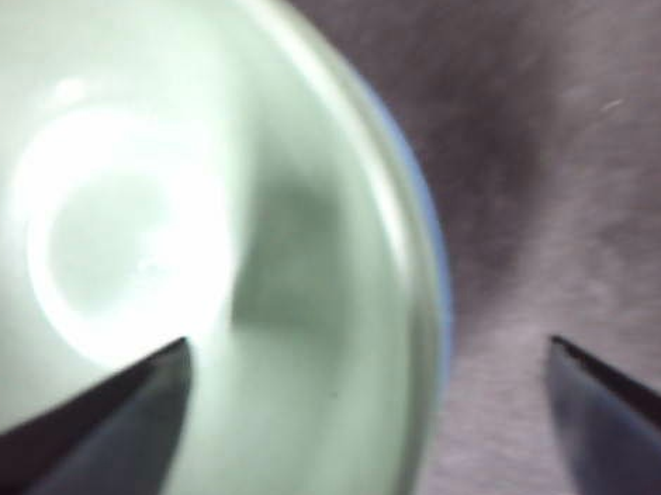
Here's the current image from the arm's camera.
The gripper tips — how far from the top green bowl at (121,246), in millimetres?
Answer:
That's about 76 mm.
